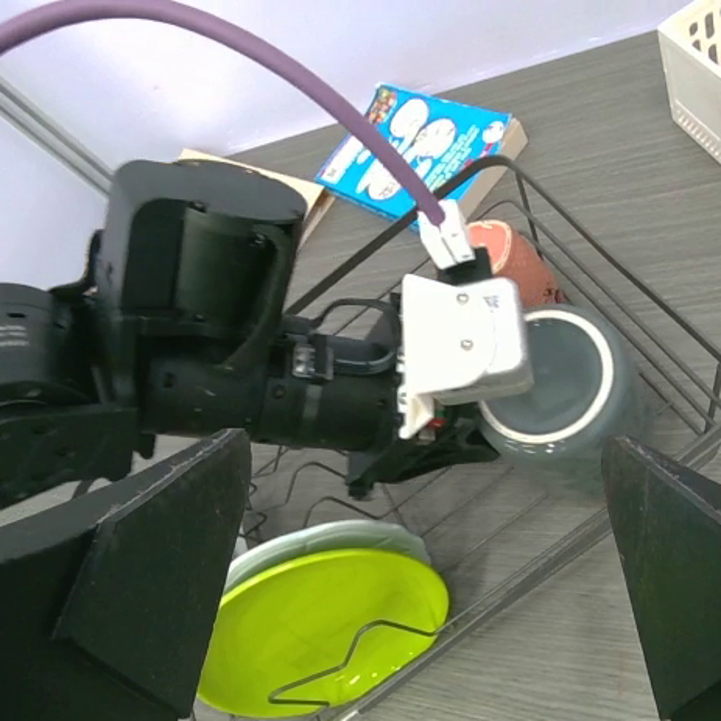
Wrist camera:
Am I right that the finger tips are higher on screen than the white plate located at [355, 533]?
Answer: yes
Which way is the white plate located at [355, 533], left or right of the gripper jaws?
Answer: left
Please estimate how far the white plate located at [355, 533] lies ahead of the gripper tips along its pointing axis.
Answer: 6.1 centimetres
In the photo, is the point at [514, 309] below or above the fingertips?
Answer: above
